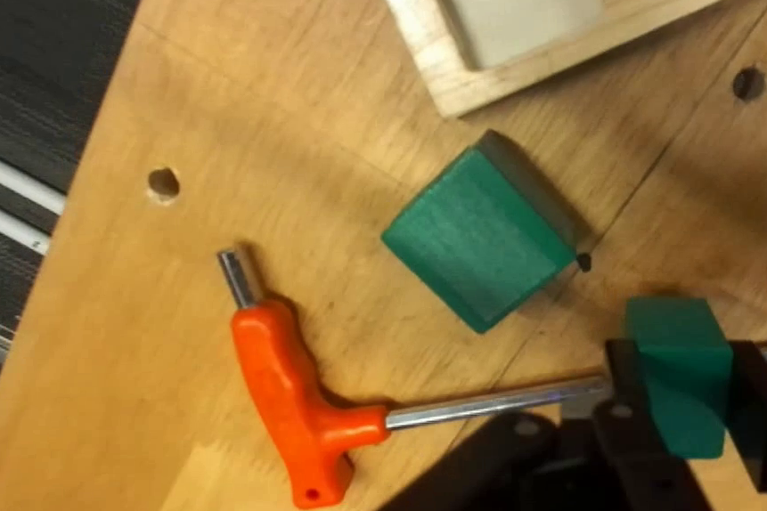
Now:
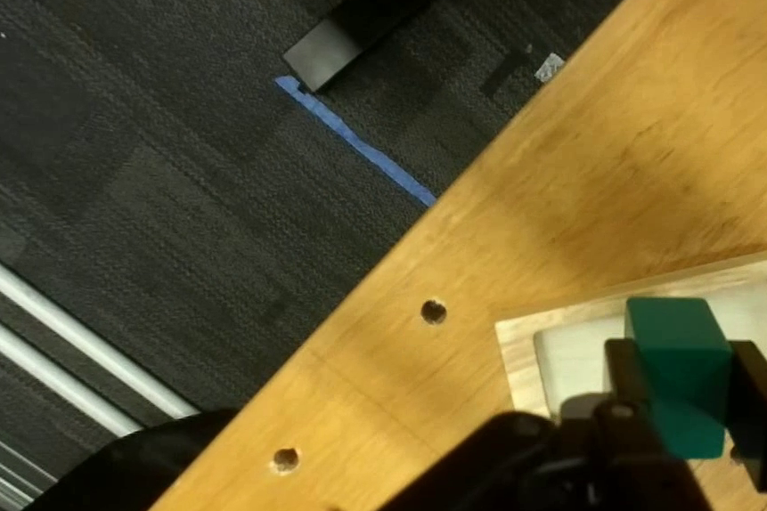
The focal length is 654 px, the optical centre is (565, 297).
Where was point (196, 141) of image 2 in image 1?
hidden
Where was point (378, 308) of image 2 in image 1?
out of view
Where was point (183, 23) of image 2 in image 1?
out of view
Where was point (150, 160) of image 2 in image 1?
hidden
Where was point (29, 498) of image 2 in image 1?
hidden
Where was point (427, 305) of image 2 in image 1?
out of view
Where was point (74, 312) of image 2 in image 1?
hidden
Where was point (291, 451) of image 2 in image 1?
[167, 172]
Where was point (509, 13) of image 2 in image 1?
out of view
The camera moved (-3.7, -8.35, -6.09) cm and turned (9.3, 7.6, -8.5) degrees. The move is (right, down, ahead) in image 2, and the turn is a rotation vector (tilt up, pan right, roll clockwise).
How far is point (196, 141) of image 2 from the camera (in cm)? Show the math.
In image 1: hidden, so can't triangulate
Depth by eye ≈ 104.8 cm
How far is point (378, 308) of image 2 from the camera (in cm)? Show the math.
In image 1: out of view, so can't triangulate
Depth by eye ≈ 23.3 cm
